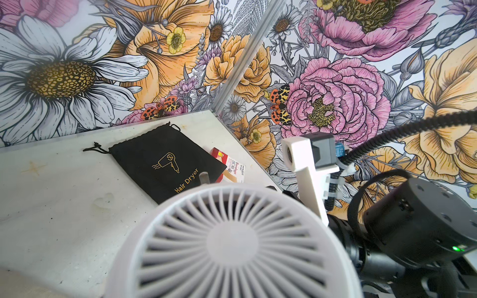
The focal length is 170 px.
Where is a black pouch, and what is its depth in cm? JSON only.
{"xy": [163, 160], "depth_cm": 47.3}
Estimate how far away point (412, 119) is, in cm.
50.7
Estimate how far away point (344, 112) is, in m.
0.59
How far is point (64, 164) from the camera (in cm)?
35.0
